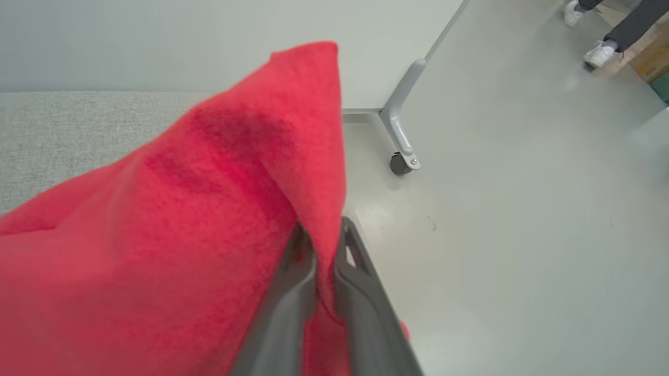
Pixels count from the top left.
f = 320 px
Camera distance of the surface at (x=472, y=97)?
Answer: 1280 mm.
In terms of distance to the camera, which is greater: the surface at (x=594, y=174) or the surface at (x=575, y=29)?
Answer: The surface at (x=575, y=29).
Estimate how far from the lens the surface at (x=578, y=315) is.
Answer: 862 mm.
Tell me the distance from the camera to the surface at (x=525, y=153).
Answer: 1193 mm.
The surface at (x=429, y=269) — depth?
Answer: 772 mm.
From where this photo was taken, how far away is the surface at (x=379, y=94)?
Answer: 846 mm.
